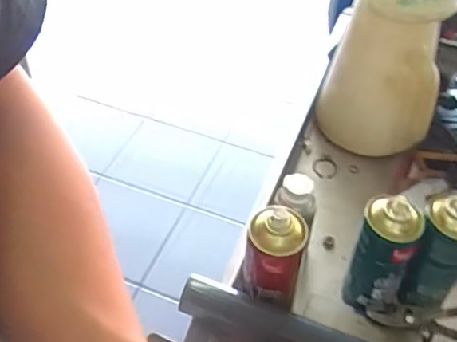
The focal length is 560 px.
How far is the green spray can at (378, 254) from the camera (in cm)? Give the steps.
Edge pixels: (399, 195), (364, 314)
Actual span ≈ 14.1 cm
Span in the image = √((399 − 364)² + (314 − 195)²) = 124 px
Distance = focal length × actual span / span in the image = 560 × 14.1 / 124 = 63.7 cm
